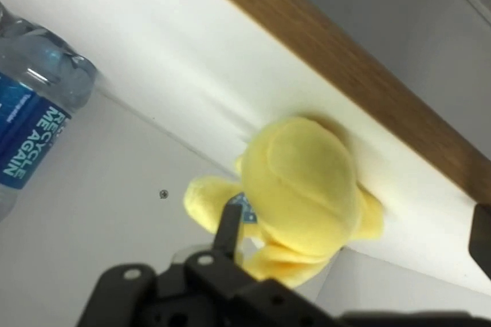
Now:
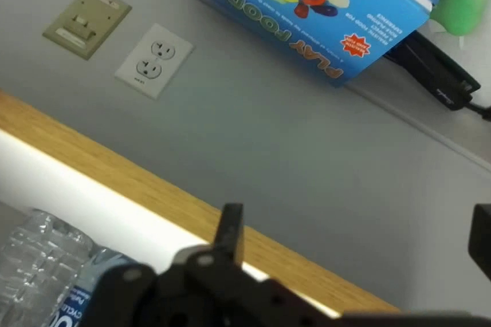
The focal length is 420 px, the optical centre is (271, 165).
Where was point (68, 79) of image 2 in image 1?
out of view
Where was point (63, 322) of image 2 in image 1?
out of view
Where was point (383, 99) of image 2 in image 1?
out of view
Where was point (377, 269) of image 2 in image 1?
hidden
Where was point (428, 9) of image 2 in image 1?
out of view
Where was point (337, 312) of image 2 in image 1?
[358, 105]
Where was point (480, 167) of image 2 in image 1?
[485, 21]
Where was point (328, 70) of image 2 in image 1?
out of view
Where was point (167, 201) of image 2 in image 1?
out of view
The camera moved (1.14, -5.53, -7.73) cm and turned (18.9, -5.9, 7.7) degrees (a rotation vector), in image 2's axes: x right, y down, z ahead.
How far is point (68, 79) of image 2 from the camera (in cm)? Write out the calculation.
Same point in image 1: out of view, so can't triangulate
Depth by eye ≈ 57.5 cm
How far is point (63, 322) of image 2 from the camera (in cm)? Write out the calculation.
Same point in image 1: out of view, so can't triangulate
Depth by eye ≈ 35.1 cm
